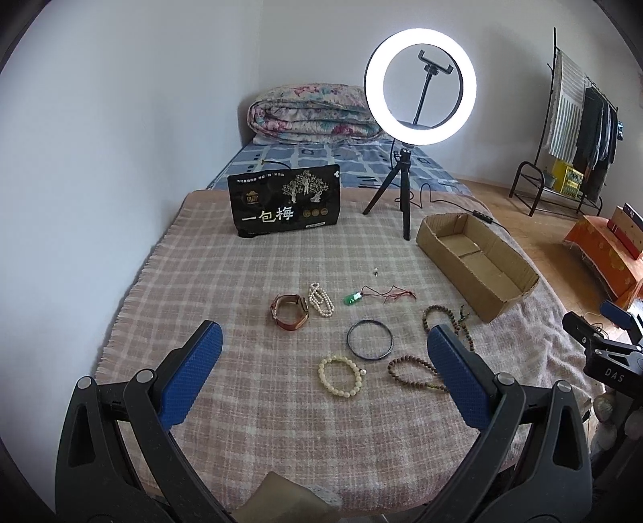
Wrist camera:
Of the spot at pixel <279, 70> and the spot at pixel <402, 275>, the shallower in depth is the spot at pixel <402, 275>.
As the crow flies, the spot at pixel <229, 334> to the spot at pixel <279, 70> is 1647 millimetres.
The distance between the lens and the spot at pixel <393, 193> is 729 millimetres.
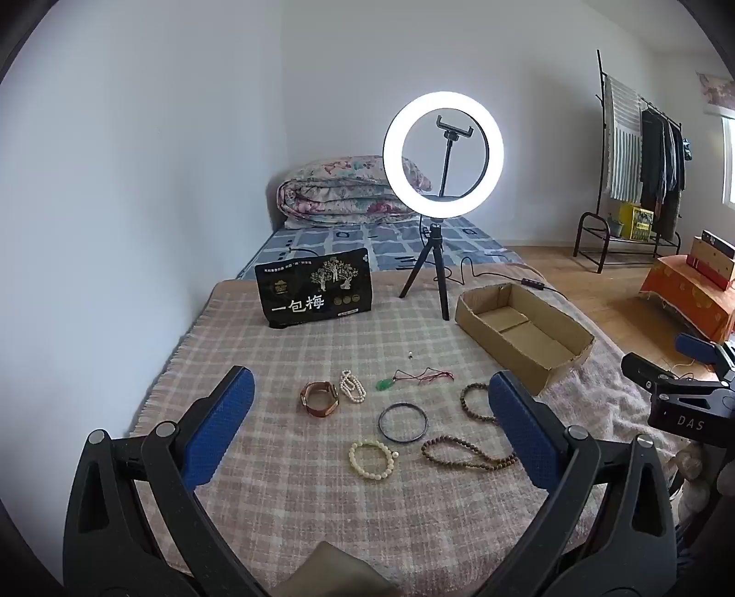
Of the spot at pixel <203, 180> and the spot at pixel <240, 68>, the shallower in depth is the spot at pixel <203, 180>.
As the crow flies, the spot at pixel <240, 68> to the spot at pixel <318, 384> is 1107 millimetres.
The distance between the lens and the spot at pixel <462, 105> is 420 millimetres.
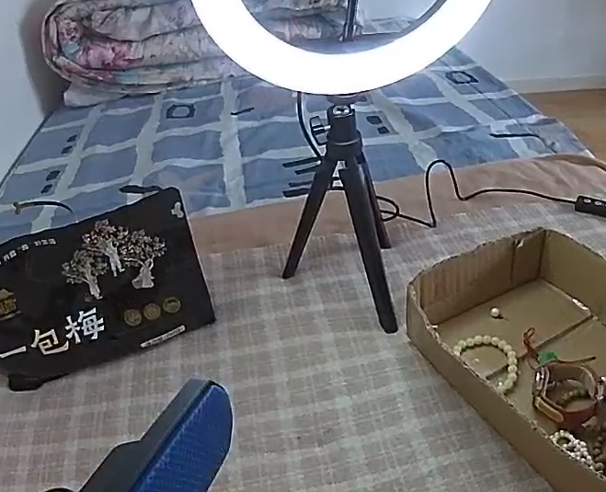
Of the spot at pixel <242, 118> and the spot at pixel <104, 231>, the shallower in depth is the spot at pixel <104, 231>.
As the crow flies, the spot at pixel <242, 118> to the spot at pixel <432, 103> is 352 millimetres.
The distance between the lens and the spot at pixel <566, 108> is 1717 millimetres.
